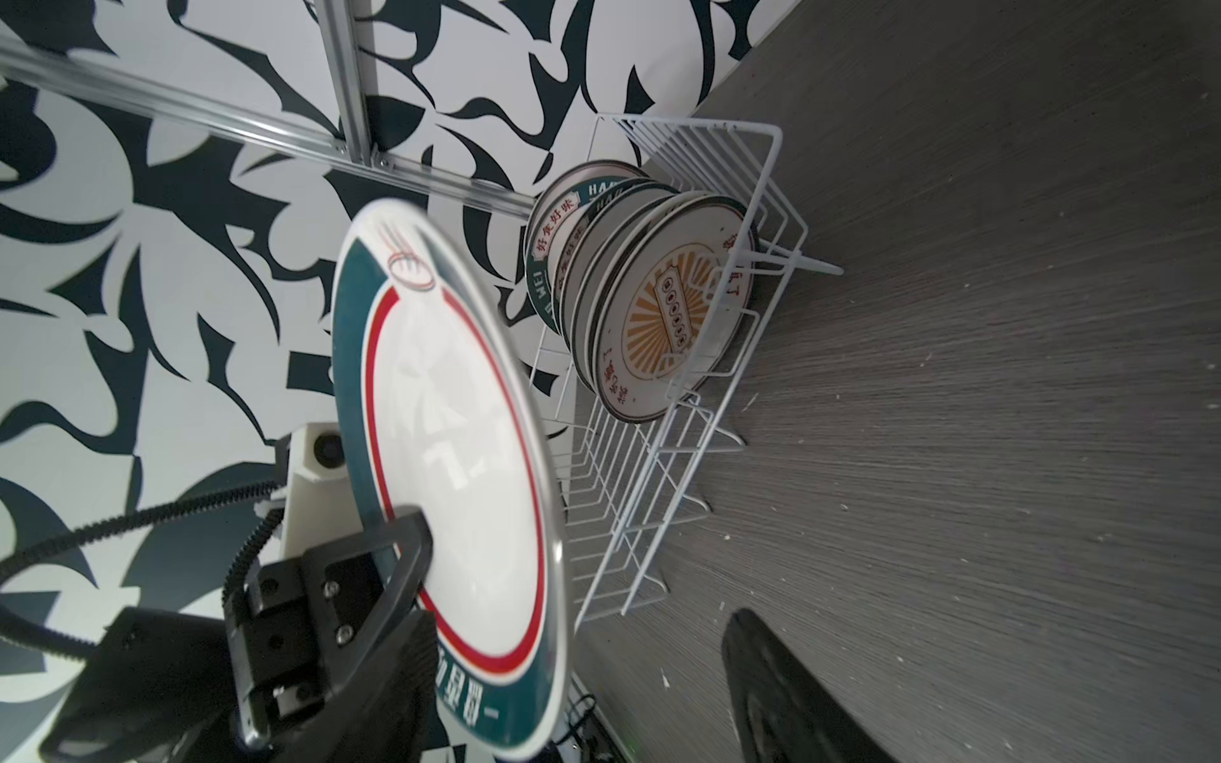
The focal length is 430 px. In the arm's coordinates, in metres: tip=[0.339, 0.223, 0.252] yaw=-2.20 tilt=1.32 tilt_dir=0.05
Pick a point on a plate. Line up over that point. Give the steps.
Plate: at (485, 510)
Where the gripper would land: (1123, 608)
Gap right in the image ≈ -0.055 m
Gap up in the image ≈ 0.029 m
Image right, in the arm's axes = (cos(yaw), sin(yaw)) = (cos(-2.20), sin(-2.20)) = (-0.589, -0.808)
Image up, in the arm's axes = (-sin(yaw), cos(yaw)) = (0.808, -0.589)
Move = gap right × image right + gap up × image up = -0.055 × (-0.589, -0.808) + 0.029 × (0.808, -0.589) = (0.056, 0.027) m
Target = tip + move = (0.339, 0.223) + (0.056, 0.027) = (0.395, 0.250) m
Length of the move = √(0.056² + 0.027²) = 0.062 m
Lined up before the move (within 0.02 m)? 0.062 ≥ 0.02, so no
